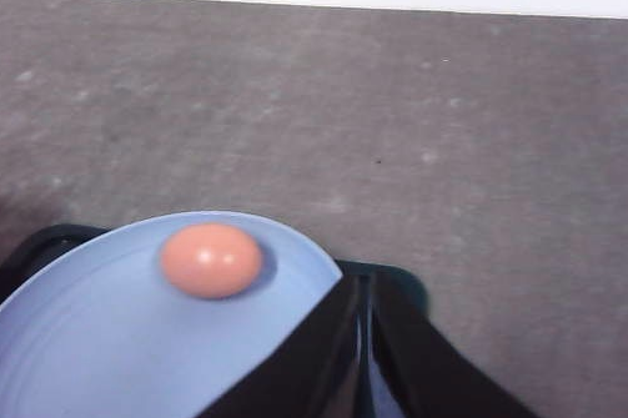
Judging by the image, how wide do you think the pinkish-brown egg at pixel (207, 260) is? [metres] 0.057 metres
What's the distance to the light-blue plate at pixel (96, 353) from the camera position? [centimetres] 30.8 centimetres
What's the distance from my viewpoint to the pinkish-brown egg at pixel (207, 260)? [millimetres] 314 millimetres
